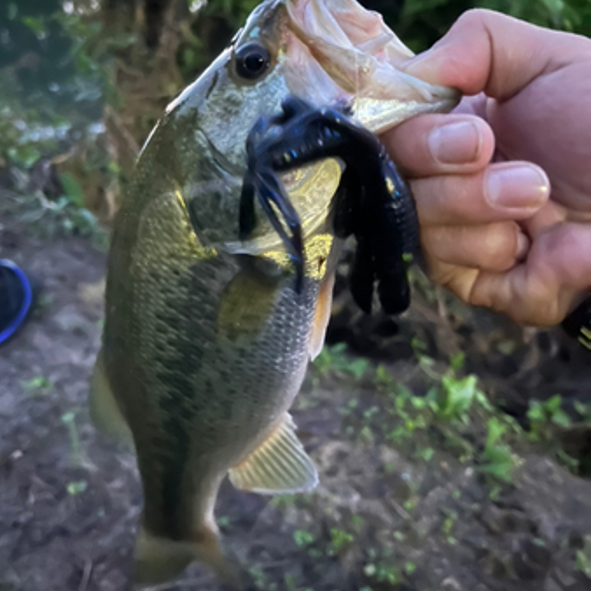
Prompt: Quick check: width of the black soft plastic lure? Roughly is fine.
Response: Close to 4 cm.

